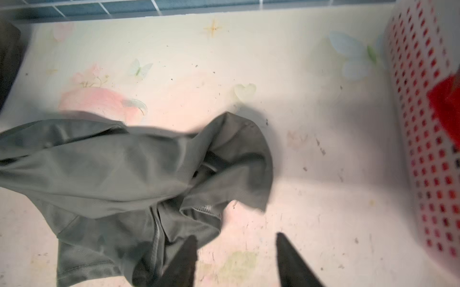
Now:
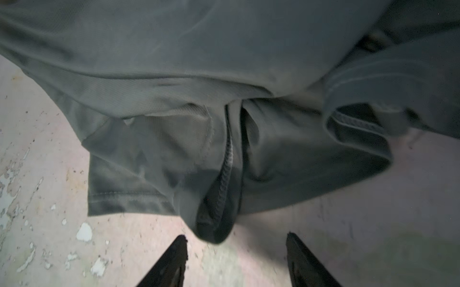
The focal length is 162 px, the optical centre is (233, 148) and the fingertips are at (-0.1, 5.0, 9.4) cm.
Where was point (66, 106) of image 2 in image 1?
[43, 208]
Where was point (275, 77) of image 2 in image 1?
[166, 191]
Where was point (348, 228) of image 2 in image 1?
[212, 255]
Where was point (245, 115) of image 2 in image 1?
[158, 210]
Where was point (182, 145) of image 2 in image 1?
[129, 228]
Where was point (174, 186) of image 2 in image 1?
[121, 257]
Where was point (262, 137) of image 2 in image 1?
[165, 221]
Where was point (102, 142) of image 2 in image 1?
[73, 233]
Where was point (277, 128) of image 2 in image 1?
[171, 216]
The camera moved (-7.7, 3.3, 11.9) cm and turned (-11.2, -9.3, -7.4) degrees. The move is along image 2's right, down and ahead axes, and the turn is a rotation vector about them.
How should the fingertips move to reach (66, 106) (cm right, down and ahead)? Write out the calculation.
Same point in image 1: (43, 208)
Lens distortion: small, but non-square pixels can throw off triangulation
Estimated depth ≈ 17.3 cm
Right of the camera ≈ -17.9 cm
Down from the camera ≈ -4.3 cm
From the fingertips = (right, down, depth) - fingertips = (-17.9, -4.3, 17.3) - (-0.1, 5.0, 9.4) = (-17.8, -9.3, 7.9) cm
If I closed now, would that point be between the fingertips? no
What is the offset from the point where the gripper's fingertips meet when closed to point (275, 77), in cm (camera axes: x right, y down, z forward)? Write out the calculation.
Same point in image 1: (166, 191)
Lens distortion: small
Without the rotation = (166, 191) rotated by (11.2, 9.3, 7.4) degrees = (194, 150)
Parallax in x = 194 - 275 = -81 px
Pixels from centre = 194 - 233 = -39 px
Depth = (focal length × move right - pixels from centre × move ahead) / parallax = (162 × (-7.7) - (-39) × 11.9) / (-81) = (-1247.4 - (-464.1)) / (-81) = -783.3 / (-81) = 9.7 cm
Right of the camera ≈ 2.5 cm
Down from the camera ≈ -4.0 cm
From the fingertips = (right, down, depth) - fingertips = (2.5, -4.0, 9.7) - (-0.1, 5.0, 9.4) = (2.6, -9.0, 0.3) cm
If I closed now, would that point be between the fingertips? no
